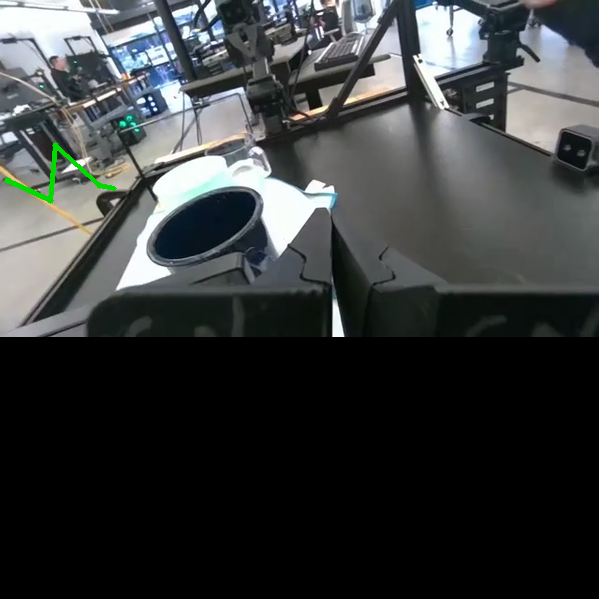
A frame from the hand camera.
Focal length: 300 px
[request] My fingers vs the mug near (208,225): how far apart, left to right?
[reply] Left by 10.4 cm.
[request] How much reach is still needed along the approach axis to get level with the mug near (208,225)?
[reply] 16.8 cm.
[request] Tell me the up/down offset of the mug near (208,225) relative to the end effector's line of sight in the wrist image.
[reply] Down by 9.8 cm.
